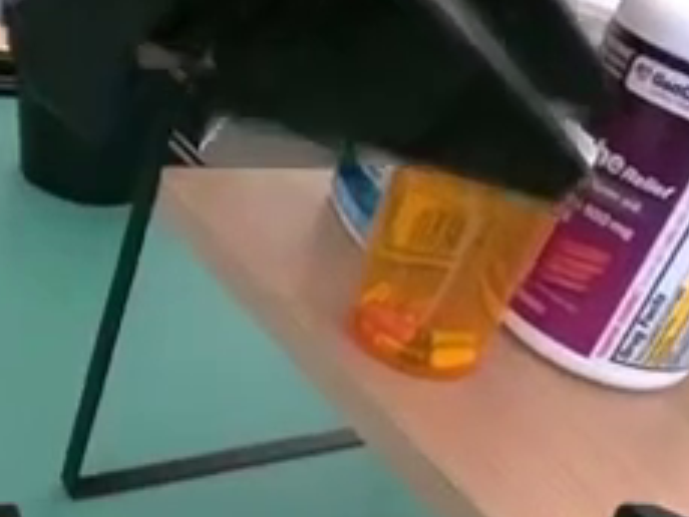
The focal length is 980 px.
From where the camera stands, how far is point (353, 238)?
0.310 m

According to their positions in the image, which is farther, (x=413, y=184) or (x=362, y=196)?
(x=362, y=196)

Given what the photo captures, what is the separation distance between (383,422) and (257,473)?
20.1 cm

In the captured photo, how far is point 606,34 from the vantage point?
26.0 cm

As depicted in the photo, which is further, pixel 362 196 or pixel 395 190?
pixel 362 196

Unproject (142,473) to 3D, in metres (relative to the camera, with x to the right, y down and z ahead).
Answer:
(-0.084, 0.089, 0.391)

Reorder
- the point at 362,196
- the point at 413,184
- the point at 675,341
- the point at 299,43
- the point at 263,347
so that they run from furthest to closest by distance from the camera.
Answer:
the point at 263,347
the point at 362,196
the point at 675,341
the point at 413,184
the point at 299,43

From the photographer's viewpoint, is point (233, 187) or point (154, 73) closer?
point (154, 73)

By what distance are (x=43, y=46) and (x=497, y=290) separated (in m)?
0.131

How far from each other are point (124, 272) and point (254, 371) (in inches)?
6.72

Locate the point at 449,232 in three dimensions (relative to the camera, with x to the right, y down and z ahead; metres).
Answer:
(0.024, -0.005, 0.239)

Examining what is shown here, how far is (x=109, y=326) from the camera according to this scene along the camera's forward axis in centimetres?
33.7

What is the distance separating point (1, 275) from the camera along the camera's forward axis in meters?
0.482

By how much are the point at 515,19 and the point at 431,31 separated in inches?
2.51

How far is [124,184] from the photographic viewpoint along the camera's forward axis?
0.586 metres

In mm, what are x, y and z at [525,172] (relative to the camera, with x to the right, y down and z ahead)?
(36, -17, 206)

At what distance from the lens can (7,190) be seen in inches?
22.04

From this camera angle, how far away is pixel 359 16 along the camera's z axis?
19.1 centimetres

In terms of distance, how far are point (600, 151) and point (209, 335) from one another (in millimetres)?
287

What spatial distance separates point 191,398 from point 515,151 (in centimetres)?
28.3

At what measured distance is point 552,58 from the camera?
25.0cm

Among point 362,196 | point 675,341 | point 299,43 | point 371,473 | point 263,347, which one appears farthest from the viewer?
point 263,347

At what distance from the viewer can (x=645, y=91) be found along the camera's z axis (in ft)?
0.824
